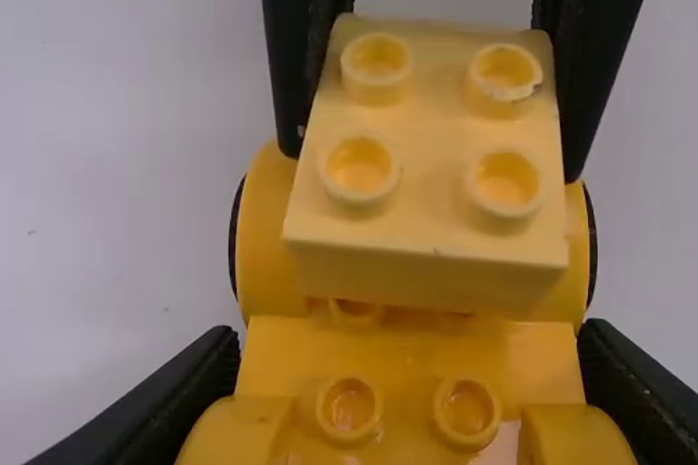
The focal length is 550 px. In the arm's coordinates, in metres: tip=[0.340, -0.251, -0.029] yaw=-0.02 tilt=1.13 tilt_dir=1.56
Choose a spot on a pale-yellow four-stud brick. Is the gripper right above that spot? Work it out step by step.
Pale-yellow four-stud brick: at (428, 125)
Spot straight below the gripper: (407, 354)
Gap right in the picture ≈ 0.004 m
Gap up in the picture ≈ 0.016 m
Picture right, in the arm's axes = (cos(yaw), sin(yaw)) = (cos(-0.02), sin(-0.02)) = (1.000, -0.020)
Picture up, in the arm's axes = (-sin(yaw), cos(yaw)) = (0.020, 1.000)
Move = gap right × picture right + gap up × picture up = 0.004 × (1.000, -0.020) + 0.016 × (0.020, 1.000) = (0.004, 0.016) m
Goal = tip + move = (0.340, -0.251) + (0.004, 0.016) = (0.344, -0.235) m
Distance to move = √(0.004² + 0.016²) = 0.016 m
Lined up (within 0.02 m)? 0.016 < 0.02, so yes
